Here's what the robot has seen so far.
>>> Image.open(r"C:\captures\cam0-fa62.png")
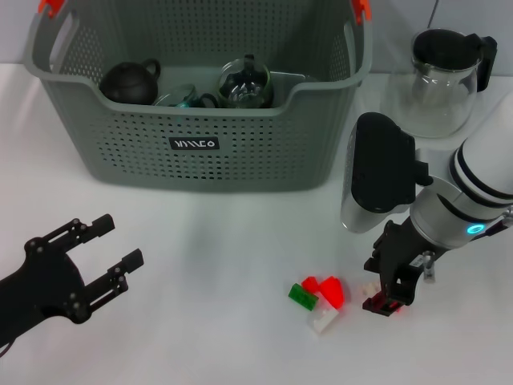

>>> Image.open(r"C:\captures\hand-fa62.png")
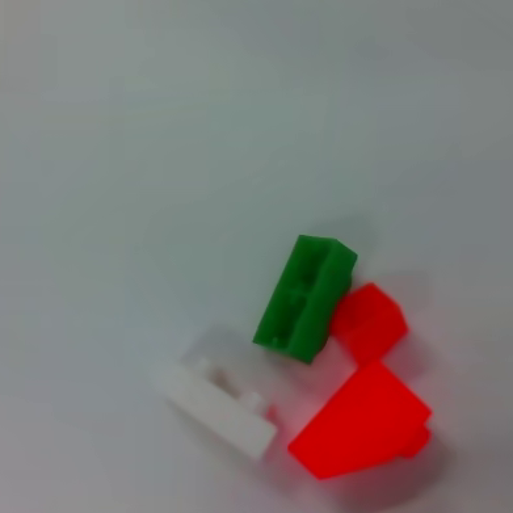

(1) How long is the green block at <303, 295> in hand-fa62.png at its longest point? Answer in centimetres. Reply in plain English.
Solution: 3.2 cm or so.
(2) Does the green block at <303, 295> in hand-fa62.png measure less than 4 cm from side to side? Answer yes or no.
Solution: yes
